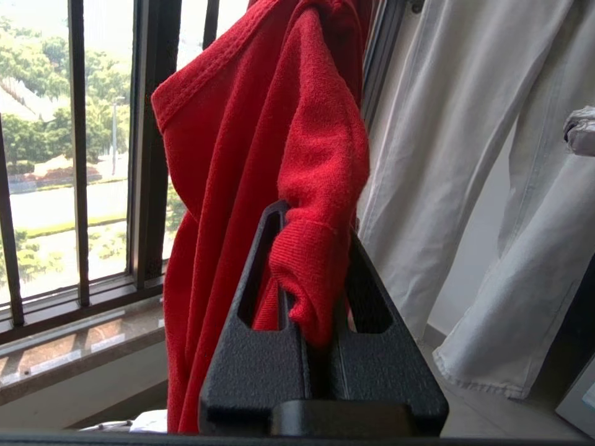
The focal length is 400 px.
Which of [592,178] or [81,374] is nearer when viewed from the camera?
[592,178]

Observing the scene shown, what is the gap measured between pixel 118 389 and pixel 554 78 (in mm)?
1041

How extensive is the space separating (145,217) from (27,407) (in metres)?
0.449

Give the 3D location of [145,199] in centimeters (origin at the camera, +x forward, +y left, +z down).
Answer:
(88.7, 34.4, -5.3)

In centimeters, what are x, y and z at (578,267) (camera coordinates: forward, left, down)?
(65.9, -43.7, 7.0)

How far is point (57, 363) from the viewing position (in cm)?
77.4

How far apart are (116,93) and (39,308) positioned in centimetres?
47.9

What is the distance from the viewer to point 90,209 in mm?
839

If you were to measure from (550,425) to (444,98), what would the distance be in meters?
1.143

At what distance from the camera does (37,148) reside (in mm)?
723

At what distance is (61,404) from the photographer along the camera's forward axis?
0.806 m

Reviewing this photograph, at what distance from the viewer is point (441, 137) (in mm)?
731

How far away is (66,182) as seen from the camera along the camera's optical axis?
0.781 m

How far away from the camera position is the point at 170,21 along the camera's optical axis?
0.801m

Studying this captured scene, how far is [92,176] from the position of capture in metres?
0.818

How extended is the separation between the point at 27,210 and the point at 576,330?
1523 millimetres

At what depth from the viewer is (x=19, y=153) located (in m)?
0.704

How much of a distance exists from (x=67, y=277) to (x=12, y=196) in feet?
0.727

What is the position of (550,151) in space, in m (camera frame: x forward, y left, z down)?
(0.652, -0.389, -0.110)

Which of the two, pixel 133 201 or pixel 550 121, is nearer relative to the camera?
pixel 550 121

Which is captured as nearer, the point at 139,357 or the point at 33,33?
the point at 33,33
